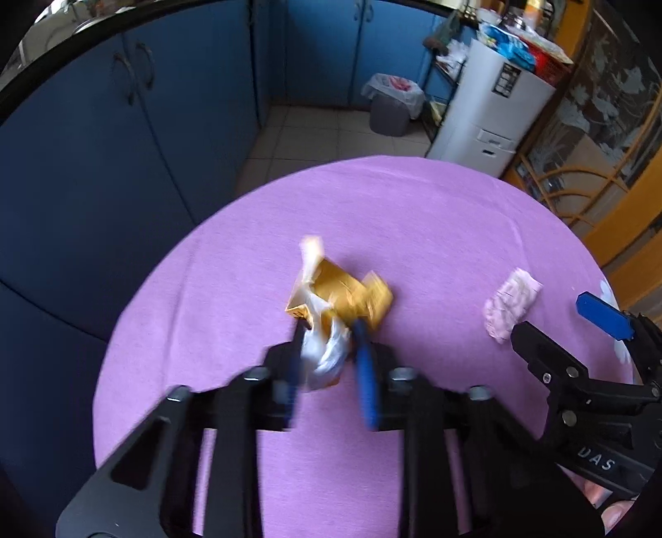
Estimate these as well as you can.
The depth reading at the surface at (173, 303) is 138 millimetres.
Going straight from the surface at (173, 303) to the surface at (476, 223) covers 230 millimetres.
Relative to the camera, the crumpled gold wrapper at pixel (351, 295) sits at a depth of 134 millimetres.
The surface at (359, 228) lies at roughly 171 millimetres from the camera.
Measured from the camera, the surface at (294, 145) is 1119 millimetres away.
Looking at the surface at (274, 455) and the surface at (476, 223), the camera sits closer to the surface at (274, 455).
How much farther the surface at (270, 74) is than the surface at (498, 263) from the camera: 894 millimetres.
